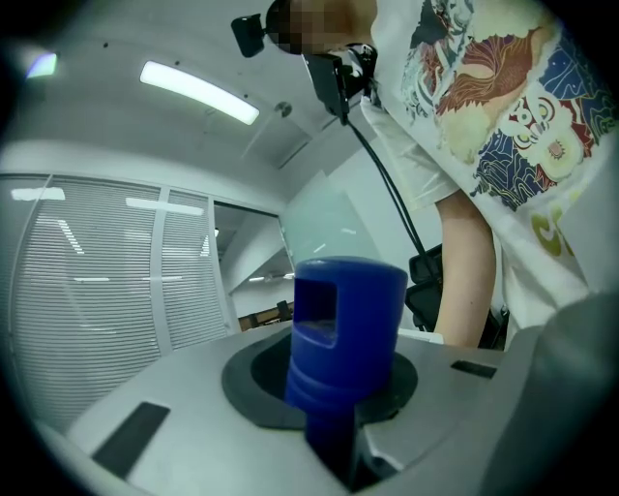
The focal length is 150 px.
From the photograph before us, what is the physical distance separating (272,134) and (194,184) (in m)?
1.81

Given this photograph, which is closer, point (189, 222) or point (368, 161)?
point (189, 222)

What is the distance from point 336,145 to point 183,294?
115.71 inches

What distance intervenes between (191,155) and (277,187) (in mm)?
1501

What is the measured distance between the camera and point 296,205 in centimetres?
209.2

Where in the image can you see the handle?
[343, 319]

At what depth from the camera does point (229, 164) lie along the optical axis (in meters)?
1.87

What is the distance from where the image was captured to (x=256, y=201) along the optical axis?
199.4cm

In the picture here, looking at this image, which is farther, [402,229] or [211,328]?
[402,229]

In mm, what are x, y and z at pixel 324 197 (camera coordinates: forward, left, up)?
(1846, -161, 700)

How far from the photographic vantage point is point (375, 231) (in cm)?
152.4

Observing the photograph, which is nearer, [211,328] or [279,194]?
[211,328]

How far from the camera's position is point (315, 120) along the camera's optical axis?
2.16 metres

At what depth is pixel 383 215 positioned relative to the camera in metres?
1.48

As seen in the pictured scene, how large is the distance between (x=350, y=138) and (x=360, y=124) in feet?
0.92

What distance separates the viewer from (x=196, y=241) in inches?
44.97

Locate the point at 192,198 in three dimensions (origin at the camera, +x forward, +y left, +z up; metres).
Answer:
(1.255, 1.270, 0.558)

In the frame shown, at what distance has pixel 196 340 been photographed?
2.653 ft
